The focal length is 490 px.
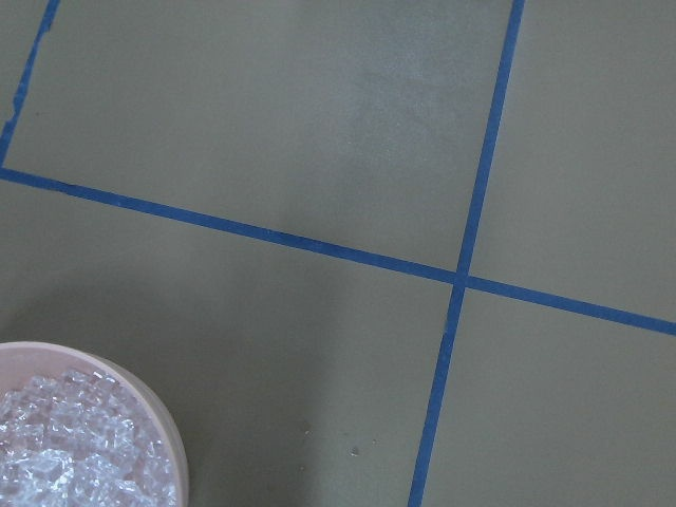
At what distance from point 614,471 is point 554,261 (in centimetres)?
17.0

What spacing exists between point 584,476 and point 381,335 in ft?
0.626

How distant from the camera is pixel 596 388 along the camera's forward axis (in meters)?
0.389

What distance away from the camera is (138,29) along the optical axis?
17.04 inches

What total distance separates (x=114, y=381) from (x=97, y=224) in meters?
0.136

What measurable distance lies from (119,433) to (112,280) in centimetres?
12.3

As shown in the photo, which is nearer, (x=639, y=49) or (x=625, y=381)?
(x=625, y=381)

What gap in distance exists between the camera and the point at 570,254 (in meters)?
0.404

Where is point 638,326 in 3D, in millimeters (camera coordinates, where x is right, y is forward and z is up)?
(243, 395, -61)

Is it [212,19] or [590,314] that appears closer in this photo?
[590,314]

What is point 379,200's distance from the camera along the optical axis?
41.1 cm

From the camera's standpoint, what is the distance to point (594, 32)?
1.418 feet

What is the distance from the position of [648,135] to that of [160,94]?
423 mm

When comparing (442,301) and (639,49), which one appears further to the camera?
(639,49)

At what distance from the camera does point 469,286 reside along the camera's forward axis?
40.0 cm

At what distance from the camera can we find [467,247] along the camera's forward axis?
405 millimetres

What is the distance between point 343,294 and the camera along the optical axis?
1.311 ft

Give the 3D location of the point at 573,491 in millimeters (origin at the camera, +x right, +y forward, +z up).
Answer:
(181, 378, -186)

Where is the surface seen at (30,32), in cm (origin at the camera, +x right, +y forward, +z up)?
(-27.5, 43.3, 19.6)

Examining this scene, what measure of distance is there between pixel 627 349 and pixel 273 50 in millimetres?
389

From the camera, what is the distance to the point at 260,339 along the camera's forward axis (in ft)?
1.295
